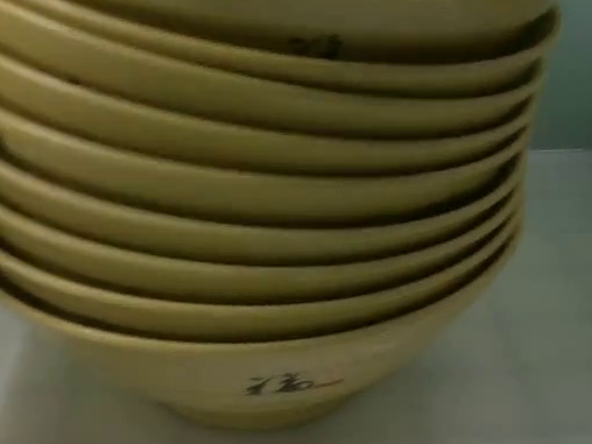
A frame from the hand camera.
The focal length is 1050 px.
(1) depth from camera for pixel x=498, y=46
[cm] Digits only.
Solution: 31.1
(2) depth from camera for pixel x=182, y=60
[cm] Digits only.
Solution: 28.4
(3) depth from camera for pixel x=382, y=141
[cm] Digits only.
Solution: 30.3
